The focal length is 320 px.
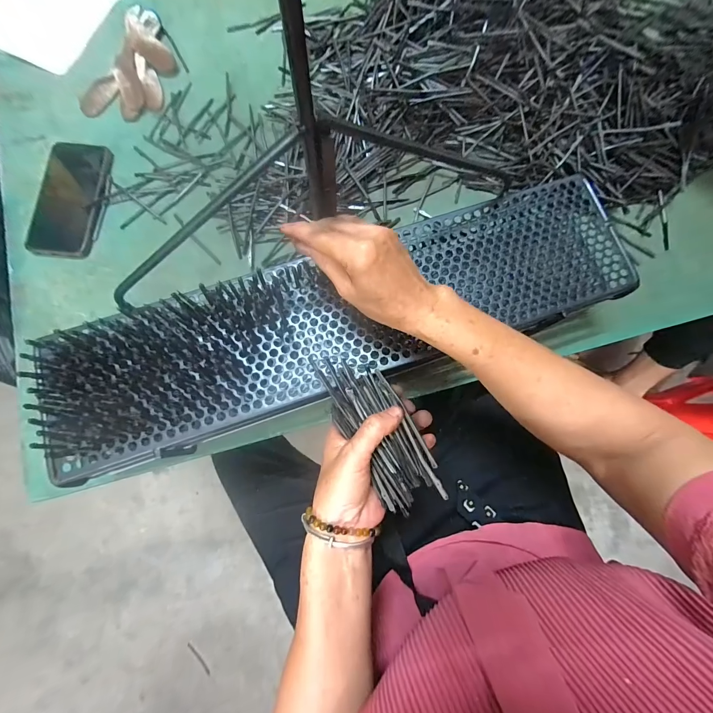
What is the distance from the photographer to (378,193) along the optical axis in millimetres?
445

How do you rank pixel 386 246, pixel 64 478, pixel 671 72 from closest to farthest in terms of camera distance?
pixel 386 246 < pixel 64 478 < pixel 671 72

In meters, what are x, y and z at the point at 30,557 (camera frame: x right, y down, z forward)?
(-0.934, 0.577, 0.915)

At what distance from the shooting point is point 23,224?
1.366 feet

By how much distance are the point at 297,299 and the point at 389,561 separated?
0.320 metres

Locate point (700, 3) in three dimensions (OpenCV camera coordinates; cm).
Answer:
(56.5, -58.0, 52.4)

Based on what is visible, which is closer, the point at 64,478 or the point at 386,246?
the point at 386,246

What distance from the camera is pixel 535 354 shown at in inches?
10.48

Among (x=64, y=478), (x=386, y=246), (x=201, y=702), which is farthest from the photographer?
(x=201, y=702)

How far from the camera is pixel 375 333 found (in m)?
0.322

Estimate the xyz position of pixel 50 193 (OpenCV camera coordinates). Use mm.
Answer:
(-413, -220, 431)

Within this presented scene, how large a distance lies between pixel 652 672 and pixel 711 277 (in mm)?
515

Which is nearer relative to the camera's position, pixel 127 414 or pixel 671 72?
pixel 127 414

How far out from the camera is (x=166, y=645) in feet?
2.907

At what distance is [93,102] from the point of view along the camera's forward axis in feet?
1.508

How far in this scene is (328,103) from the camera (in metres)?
0.459

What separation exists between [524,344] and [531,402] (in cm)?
4.9

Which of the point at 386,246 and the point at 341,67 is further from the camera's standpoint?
the point at 341,67

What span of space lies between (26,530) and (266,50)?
1.333 m

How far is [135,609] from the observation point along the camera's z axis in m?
0.892

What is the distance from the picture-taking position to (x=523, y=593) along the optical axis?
236mm

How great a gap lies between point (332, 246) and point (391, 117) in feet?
1.097

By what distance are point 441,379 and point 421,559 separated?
0.209 m
